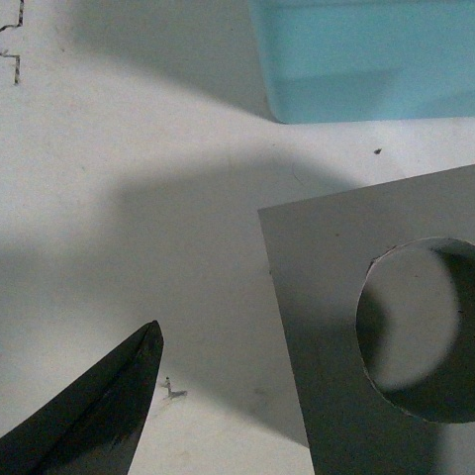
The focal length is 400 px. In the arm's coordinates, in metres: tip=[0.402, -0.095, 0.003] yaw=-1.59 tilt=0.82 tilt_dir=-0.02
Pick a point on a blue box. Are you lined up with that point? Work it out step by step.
Blue box: at (348, 59)
Going straight down, the gripper lands at: (310, 328)
Offset right in the image ≈ 0.017 m
Offset up in the image ≈ 0.103 m
Image right, in the arm's axes = (cos(yaw), sin(yaw)) = (cos(-1.59), sin(-1.59)) = (-0.019, -1.000)
Image up, in the arm's axes = (-sin(yaw), cos(yaw)) = (1.000, -0.019)
Move = offset right * image right + offset up * image up = 0.017 * (-0.019, -1.000) + 0.103 * (1.000, -0.019) = (0.103, -0.019) m
Goal = tip + move = (0.402, -0.095) + (0.103, -0.019) = (0.505, -0.114) m
Length of the move = sqrt(0.103^2 + (-0.019)^2) = 0.105 m
Lined up (within 0.02 m)? 0.105 >= 0.02, so no
